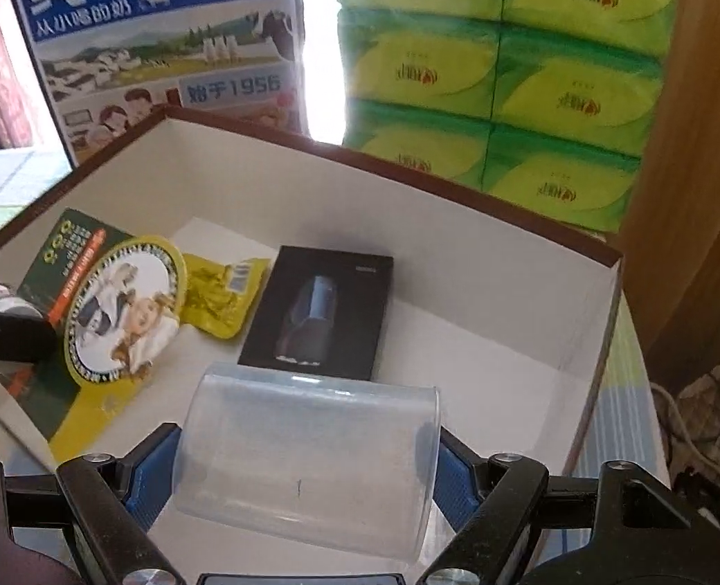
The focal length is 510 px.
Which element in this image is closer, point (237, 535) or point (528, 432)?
point (237, 535)

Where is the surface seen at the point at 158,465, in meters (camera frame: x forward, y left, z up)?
(0.109, 0.046, -0.040)

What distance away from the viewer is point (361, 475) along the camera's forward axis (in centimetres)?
11.8

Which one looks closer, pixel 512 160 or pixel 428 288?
pixel 428 288

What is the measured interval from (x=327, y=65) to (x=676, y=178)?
0.435 m

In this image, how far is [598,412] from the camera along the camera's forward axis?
1.063 feet

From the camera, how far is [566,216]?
433mm

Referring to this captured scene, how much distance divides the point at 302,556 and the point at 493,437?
5.47 inches

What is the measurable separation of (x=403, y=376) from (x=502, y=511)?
0.880 feet

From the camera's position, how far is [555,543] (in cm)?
23.8

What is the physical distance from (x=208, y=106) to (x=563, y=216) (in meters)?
0.320

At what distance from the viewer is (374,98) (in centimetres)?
41.8

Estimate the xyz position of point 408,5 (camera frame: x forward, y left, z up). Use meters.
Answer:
(0.353, -0.042, 0.219)

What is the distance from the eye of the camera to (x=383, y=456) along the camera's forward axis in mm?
120

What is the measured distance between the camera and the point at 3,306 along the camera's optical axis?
16.9cm

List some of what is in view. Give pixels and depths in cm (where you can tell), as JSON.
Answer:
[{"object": "yellow sachet", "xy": [226, 294], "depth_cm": 37.5}, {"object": "box", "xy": [590, 356]}, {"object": "clear cup", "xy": [309, 453]}]

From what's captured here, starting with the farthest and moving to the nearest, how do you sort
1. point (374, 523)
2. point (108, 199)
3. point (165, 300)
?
point (108, 199) > point (165, 300) > point (374, 523)

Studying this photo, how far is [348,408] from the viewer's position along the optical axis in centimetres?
12.6
